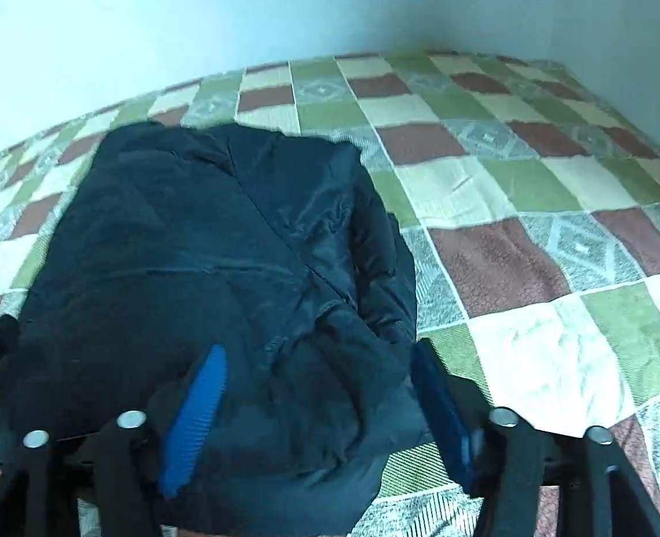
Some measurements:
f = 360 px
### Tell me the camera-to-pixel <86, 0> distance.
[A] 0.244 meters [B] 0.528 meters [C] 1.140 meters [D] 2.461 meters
B

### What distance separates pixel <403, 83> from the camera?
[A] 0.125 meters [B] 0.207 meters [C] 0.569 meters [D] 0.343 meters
C

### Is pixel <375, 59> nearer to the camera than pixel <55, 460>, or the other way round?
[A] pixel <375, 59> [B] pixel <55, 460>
B

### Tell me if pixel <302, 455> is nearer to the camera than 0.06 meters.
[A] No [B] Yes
A

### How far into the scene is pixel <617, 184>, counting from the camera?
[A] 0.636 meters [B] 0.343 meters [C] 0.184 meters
B

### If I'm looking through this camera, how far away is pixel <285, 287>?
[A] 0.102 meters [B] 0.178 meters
B

